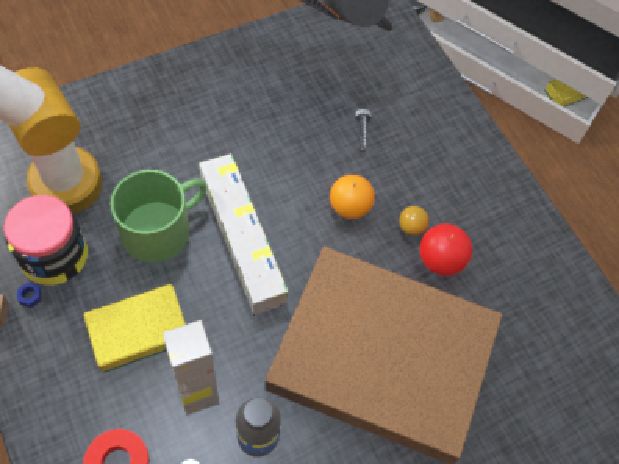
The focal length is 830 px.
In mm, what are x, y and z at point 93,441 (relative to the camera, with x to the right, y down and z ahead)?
(-243, 235, 974)

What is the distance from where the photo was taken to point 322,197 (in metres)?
1.15

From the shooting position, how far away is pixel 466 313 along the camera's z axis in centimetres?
104.0

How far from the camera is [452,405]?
0.99 m

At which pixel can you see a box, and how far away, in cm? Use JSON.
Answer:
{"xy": [193, 366], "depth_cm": 86.2}

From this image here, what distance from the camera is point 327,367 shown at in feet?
3.28

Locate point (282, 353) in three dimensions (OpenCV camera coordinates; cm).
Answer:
(-3.1, 14.4, 100.6)

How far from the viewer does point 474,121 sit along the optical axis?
1.22 metres

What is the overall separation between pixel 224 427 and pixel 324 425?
0.12m

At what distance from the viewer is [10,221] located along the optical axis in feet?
3.30

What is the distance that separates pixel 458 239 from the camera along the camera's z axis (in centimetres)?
106.3

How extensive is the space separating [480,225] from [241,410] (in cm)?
42.6

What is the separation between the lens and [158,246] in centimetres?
105.5
